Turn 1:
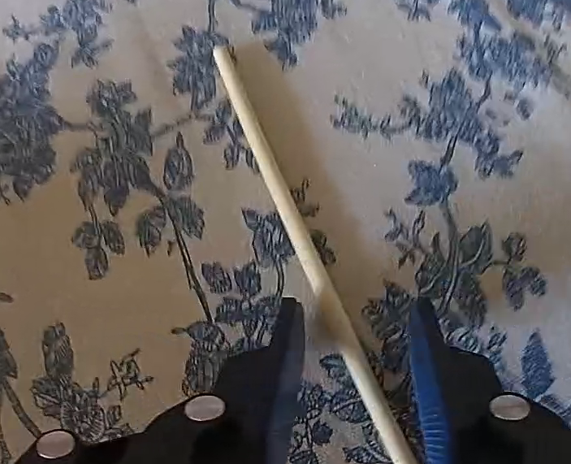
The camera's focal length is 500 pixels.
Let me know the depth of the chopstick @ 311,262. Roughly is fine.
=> Seen from the camera, the chopstick @ 311,262 lies at a depth of 6 inches.
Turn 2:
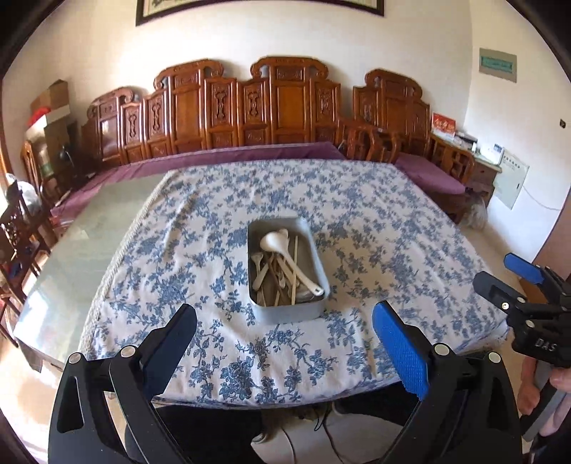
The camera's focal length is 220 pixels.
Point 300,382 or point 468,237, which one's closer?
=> Between point 300,382 and point 468,237, the nearer to the camera turns out to be point 300,382.
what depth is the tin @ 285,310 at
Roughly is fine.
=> The camera is separated from the tin @ 285,310 by 12 inches.
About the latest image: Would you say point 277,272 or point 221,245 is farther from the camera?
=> Comparing point 277,272 with point 221,245, the object at greater depth is point 221,245.
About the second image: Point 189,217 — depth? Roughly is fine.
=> Point 189,217 sits 22 inches from the camera.
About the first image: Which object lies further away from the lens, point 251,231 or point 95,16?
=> Comparing how far point 251,231 and point 95,16 are from the camera, the farther is point 95,16.
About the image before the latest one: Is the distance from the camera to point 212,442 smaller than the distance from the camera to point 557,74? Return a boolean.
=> True
